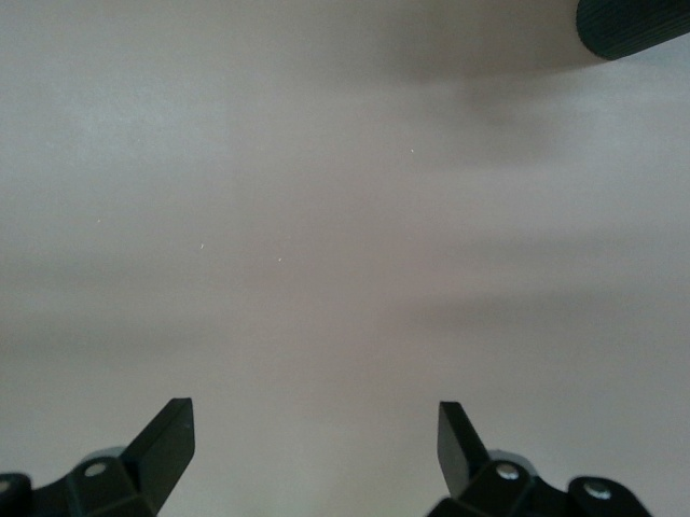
3D dist the surface at 8,192 to the surface at 261,347 ... 0.365 m
the surface at 468,283 to the surface at 52,233 straight line ... 0.529 m
distance from camera to the surface at 69,481 ... 0.101 m
the surface at 246,344 distance from the surface at 69,481 ... 0.460 m
the surface at 261,347 observed depth ... 0.553 m
